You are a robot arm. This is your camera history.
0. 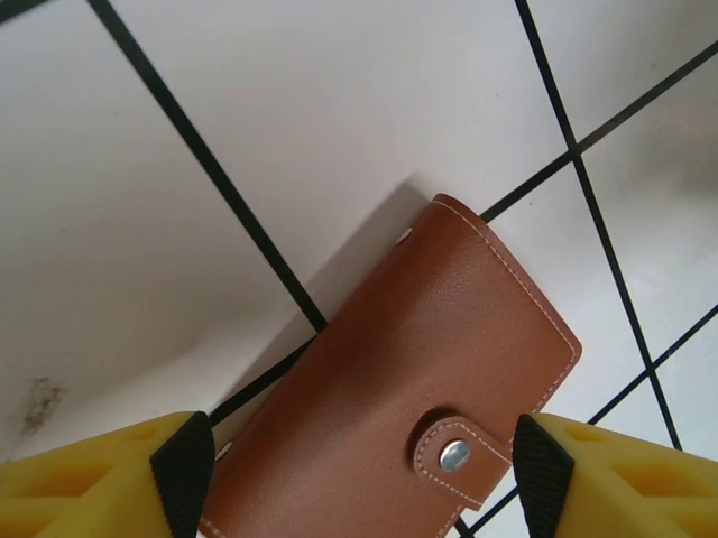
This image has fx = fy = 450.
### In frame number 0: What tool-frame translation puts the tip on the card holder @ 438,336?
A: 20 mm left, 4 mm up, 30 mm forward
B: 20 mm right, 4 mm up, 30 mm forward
B

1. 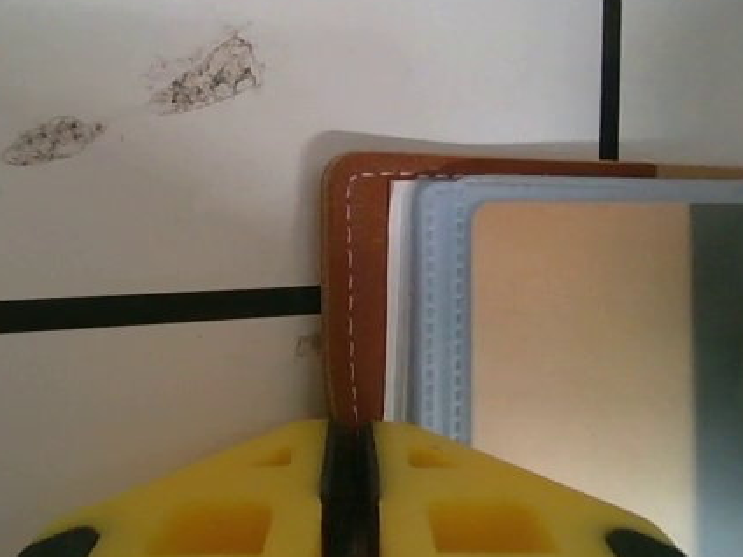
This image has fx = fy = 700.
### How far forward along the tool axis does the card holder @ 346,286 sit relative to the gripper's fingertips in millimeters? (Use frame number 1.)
10 mm

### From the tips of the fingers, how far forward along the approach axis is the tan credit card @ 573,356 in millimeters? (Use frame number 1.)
11 mm

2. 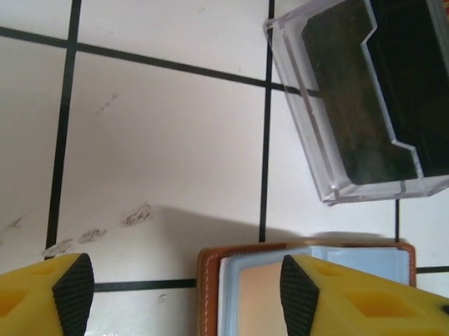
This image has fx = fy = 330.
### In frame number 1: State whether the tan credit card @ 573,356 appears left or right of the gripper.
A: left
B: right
B

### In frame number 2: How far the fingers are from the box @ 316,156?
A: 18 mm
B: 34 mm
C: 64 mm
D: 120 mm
D

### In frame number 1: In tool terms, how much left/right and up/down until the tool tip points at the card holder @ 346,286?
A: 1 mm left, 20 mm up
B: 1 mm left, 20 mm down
A

